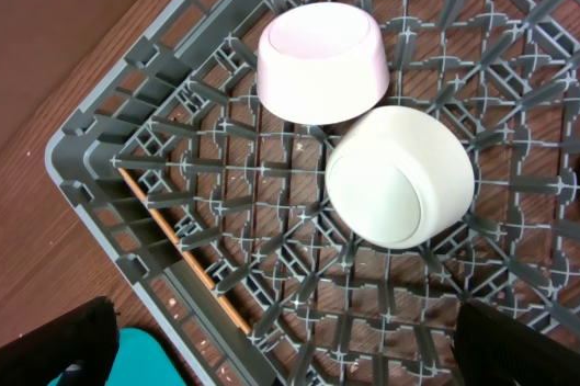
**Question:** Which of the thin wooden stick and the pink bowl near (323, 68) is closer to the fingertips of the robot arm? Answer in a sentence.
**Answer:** Out of the thin wooden stick and the pink bowl near (323, 68), the TCP is closer to the pink bowl.

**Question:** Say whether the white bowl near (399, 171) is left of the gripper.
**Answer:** no

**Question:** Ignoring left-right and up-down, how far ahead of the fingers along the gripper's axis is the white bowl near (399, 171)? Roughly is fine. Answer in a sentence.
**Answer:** Moving straight along its axis, the tool tip reaches the level of the white bowl near (399, 171) after 16cm.

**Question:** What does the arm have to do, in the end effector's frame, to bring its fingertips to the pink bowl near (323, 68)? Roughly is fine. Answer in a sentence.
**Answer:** The hand-frame displacement from the fingertips to the pink bowl near (323, 68) is 3cm to the right, 4cm up and 21cm forward.

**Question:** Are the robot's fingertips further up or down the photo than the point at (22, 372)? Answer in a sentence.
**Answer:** In the photo, the robot's fingertips appear further up.

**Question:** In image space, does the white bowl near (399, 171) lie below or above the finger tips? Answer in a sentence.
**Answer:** In the picture, the white bowl near (399, 171) is above the finger tips.

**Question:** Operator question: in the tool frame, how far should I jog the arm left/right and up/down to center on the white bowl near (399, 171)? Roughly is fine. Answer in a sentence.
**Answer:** The sideways and vertical offset from the gripper's axis to the white bowl near (399, 171) is 8cm to the right and 2cm down.

